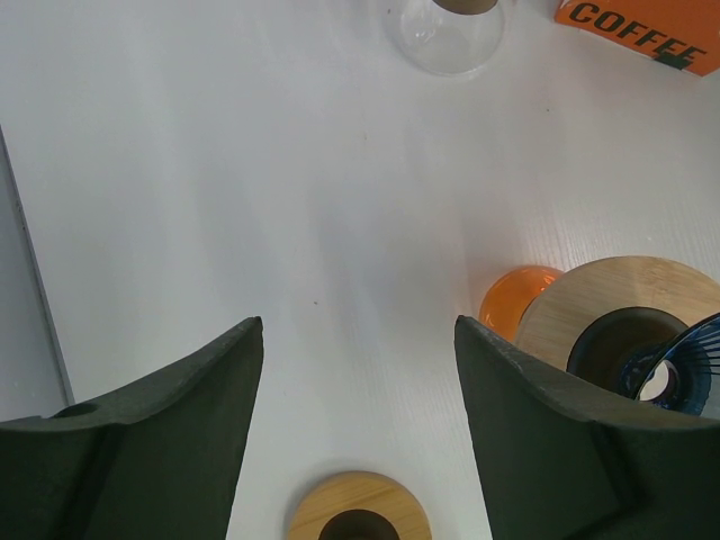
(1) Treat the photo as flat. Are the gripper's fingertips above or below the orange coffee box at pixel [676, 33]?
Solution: The gripper's fingertips appear below the orange coffee box at pixel [676, 33] in the photo.
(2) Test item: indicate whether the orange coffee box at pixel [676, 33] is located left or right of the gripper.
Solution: Should be right.
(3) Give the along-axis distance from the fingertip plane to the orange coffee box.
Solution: It's 0.245 m.
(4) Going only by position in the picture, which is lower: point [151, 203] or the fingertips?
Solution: The fingertips are lower in the picture.
